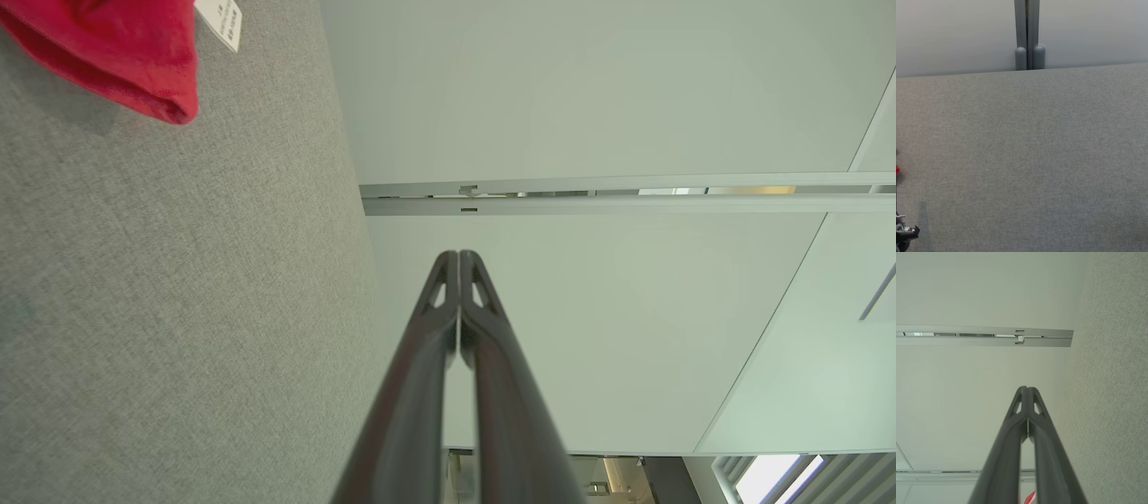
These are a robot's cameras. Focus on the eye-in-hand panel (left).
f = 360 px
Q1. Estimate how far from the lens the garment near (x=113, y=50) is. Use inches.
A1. roughly 4.5in

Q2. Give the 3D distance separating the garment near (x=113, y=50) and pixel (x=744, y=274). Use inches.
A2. roughly 42.1in

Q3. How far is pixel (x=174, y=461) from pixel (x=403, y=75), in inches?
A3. roughly 24.5in

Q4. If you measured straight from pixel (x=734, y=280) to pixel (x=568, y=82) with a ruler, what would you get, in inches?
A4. roughly 24.5in

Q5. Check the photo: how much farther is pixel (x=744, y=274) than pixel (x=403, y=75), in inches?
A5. roughly 7.2in

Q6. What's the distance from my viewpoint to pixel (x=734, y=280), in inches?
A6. roughly 32.0in

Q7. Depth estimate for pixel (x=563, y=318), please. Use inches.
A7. roughly 35.8in

